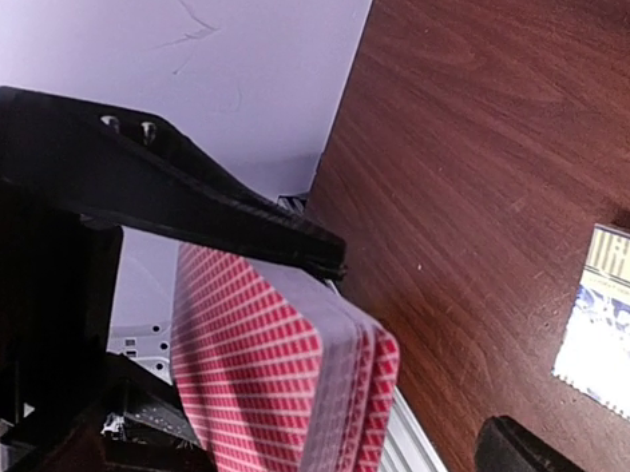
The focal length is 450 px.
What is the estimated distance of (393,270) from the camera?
404 mm

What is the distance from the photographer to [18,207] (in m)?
0.09

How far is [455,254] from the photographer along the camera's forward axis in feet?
1.11

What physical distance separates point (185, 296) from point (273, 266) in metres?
0.05

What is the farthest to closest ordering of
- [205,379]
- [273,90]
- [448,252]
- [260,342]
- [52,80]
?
[273,90] > [52,80] > [448,252] > [205,379] > [260,342]

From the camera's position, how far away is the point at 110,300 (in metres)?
0.15

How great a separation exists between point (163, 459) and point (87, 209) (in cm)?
7.2

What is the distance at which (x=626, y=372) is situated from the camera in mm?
192

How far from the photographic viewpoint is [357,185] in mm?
457

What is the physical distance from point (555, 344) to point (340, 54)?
15.40 inches

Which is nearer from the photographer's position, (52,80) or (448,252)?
(448,252)

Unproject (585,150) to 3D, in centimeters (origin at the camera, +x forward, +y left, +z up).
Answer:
(23.7, -16.3, 4.9)

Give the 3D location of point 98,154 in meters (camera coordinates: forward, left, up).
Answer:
(0.084, 0.044, 0.016)

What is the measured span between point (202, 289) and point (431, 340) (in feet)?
0.91

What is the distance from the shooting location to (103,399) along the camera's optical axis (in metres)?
0.13

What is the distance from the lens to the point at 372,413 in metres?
0.07

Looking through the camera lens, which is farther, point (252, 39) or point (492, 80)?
point (252, 39)

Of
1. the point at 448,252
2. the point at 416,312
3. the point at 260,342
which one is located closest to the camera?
the point at 260,342

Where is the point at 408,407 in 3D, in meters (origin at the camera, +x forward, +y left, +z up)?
(0.377, -0.084, -0.151)

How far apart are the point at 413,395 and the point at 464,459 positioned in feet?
0.25

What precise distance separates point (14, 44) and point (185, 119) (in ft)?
0.72

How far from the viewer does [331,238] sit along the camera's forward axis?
0.11 metres

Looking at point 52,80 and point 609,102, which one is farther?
point 52,80
